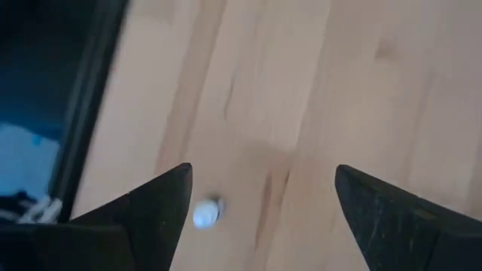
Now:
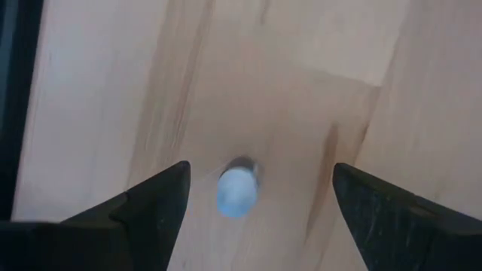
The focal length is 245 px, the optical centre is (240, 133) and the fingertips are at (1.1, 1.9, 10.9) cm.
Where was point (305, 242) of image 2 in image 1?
[254, 252]
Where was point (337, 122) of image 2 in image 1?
[271, 172]
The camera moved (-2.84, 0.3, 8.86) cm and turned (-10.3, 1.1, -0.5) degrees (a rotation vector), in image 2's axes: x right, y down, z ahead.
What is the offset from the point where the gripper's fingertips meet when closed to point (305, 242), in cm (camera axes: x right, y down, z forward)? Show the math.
Match in image 1: (254, 252)
Lens distortion: small
With the camera's turn undone = (254, 252) rotated by (10.3, -1.1, 0.5) degrees = (248, 201)
Parallax in x = 248 - 305 = -57 px
Pixels from centre = 248 - 240 = 8 px
Depth = (focal length * move right - pixels from centre * move ahead) / parallax = (245 * (-2.84) - 8 * 8.86) / (-57) = (-695.8 - 70.88) / (-57) = -766.68 / (-57) = 13.5 cm
Right of the camera = (x - centre x) * depth / focal length = (305 - 240) * 13.5 / 245 = 3.6 cm
Down from the camera = (y - centre y) * depth / focal length = (242 - 133) * 13.5 / 245 = 6.0 cm
From the fingertips = (right, down, depth) - fingertips = (3.6, 6.0, 13.5) - (1.1, 1.9, 10.9) = (2.5, 4.1, 2.6) cm
Is that point where the fingertips would close? no
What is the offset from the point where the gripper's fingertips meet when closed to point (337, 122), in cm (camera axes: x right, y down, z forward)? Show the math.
Match in image 1: (271, 172)
Lens distortion: small
With the camera's turn undone = (271, 172) rotated by (10.3, -1.1, 0.5) degrees = (266, 128)
Parallax in x = 266 - 337 = -71 px
Pixels from centre = 266 - 240 = 26 px
Depth = (focal length * move right - pixels from centre * move ahead) / parallax = (245 * (-2.84) - 26 * 8.86) / (-71) = (-695.8 - 230.36) / (-71) = -926.16 / (-71) = 13.0 cm
Right of the camera = (x - centre x) * depth / focal length = (337 - 240) * 13.0 / 245 = 5.1 cm
Down from the camera = (y - centre y) * depth / focal length = (122 - 133) * 13.0 / 245 = -0.6 cm
From the fingertips = (right, down, depth) - fingertips = (5.1, -0.6, 13.0) - (1.1, 1.9, 10.9) = (4.0, -2.5, 2.1) cm
Is that point where the fingertips would close? no
